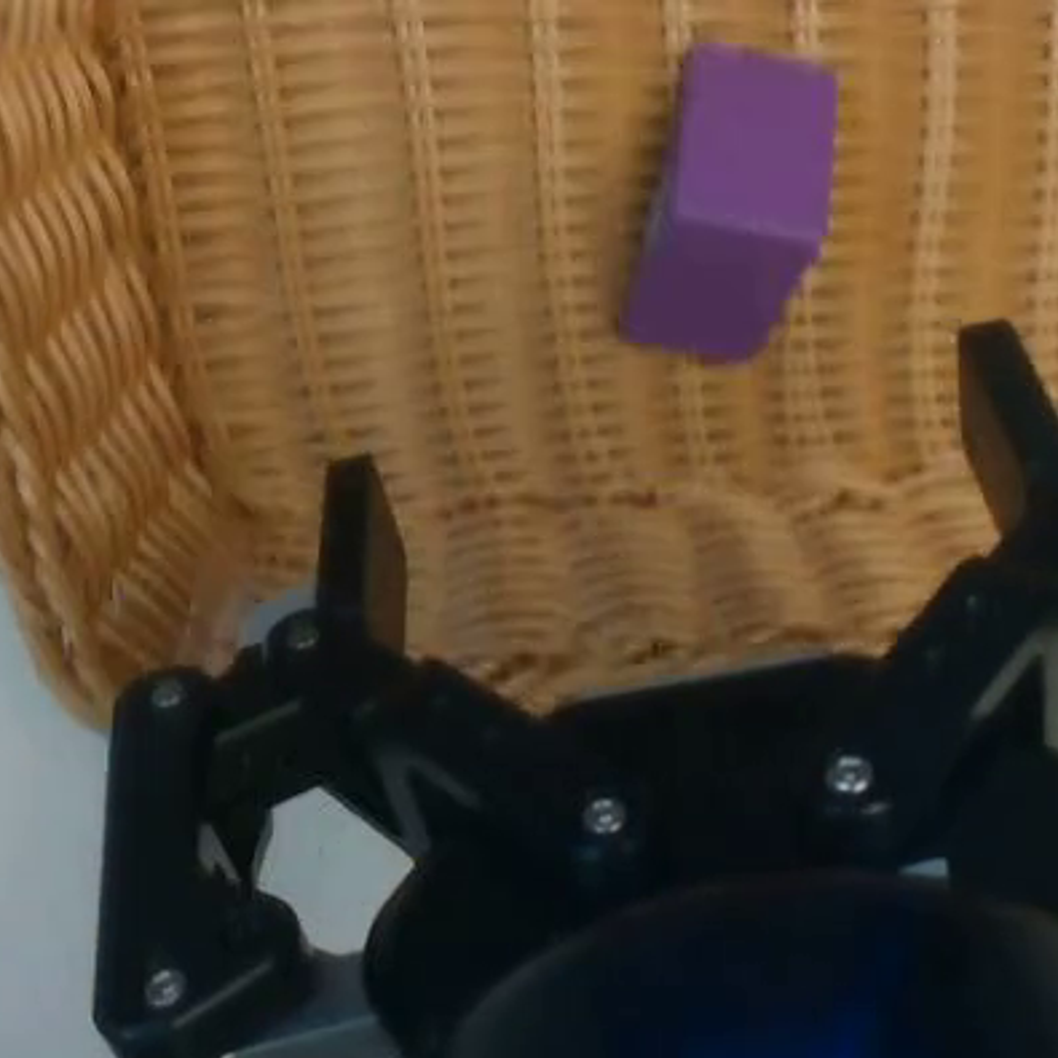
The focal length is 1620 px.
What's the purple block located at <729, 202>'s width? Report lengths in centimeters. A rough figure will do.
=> 3 centimeters
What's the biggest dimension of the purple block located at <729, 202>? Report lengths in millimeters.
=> 58 millimeters
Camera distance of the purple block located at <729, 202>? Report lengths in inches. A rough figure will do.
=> 12 inches
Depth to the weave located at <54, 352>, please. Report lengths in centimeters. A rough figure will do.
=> 30 centimeters
